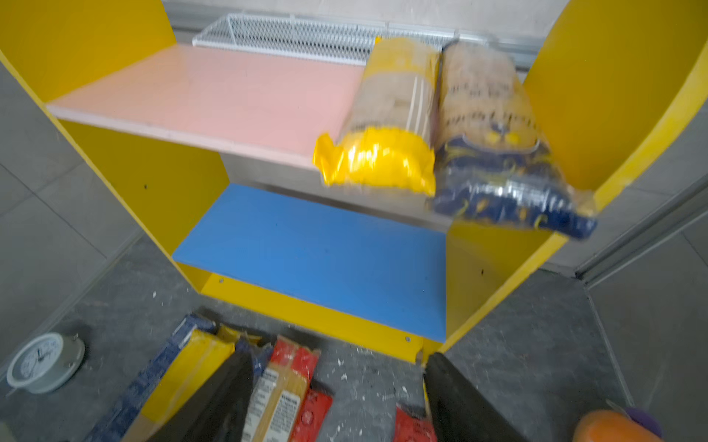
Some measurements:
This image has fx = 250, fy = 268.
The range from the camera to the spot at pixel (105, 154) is 12.5in.
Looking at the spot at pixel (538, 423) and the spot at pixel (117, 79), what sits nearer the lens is the spot at pixel (117, 79).
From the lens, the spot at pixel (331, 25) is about 15.5in away.
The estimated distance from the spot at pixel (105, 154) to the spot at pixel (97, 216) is 17.4in.
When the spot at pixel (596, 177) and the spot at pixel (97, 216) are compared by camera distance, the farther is the spot at pixel (97, 216).
